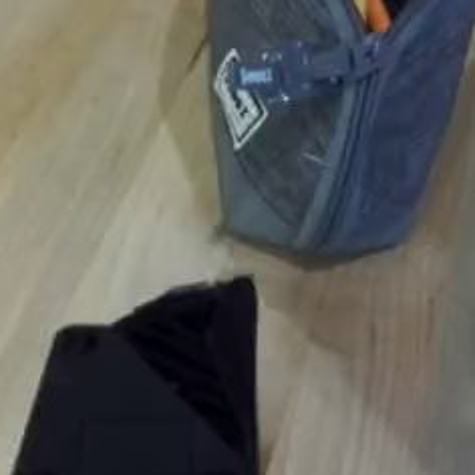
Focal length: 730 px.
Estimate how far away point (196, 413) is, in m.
0.142
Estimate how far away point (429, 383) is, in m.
0.274
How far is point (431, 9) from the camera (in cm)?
25.2
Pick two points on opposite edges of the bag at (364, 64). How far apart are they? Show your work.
Actual size ≈ 9.9 cm
Edge pixels: (212, 64), (463, 64)
Size in the image = 463 - 212 = 251 px
